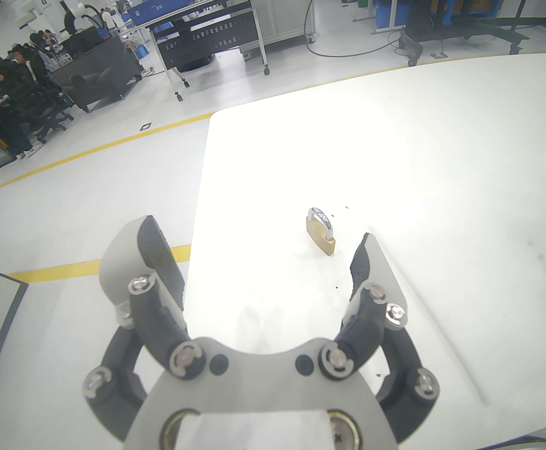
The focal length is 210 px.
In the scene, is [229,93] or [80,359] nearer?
[80,359]

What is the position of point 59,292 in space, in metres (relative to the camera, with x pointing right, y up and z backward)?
(-1.218, -0.402, -1.128)

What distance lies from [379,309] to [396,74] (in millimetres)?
542

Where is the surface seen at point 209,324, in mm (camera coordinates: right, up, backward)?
(-61, -109, -221)

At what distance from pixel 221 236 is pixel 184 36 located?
7.991 feet

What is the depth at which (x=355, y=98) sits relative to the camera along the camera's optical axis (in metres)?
0.395

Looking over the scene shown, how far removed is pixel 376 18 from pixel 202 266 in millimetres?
2984

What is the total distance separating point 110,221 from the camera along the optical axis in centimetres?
135.4

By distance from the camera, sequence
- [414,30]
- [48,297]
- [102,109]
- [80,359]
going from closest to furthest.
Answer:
[80,359]
[48,297]
[414,30]
[102,109]

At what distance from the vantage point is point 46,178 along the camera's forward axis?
1.965m

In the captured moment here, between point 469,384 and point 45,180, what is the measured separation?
3091 millimetres

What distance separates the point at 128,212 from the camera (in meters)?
1.359

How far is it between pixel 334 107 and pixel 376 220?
0.269m

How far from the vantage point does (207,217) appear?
302mm

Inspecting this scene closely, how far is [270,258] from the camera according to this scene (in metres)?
0.248

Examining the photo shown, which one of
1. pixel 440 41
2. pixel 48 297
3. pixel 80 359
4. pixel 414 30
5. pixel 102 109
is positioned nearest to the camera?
pixel 80 359

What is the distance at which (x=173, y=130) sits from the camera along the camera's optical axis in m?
1.830

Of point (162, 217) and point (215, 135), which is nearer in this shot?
point (215, 135)

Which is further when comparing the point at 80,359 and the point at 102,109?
the point at 102,109

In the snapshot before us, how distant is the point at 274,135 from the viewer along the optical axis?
37.8 cm

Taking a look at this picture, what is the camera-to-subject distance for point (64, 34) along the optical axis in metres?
2.179

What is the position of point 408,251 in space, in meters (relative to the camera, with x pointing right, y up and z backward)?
(0.158, -0.030, -0.219)

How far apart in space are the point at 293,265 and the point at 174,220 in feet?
3.756
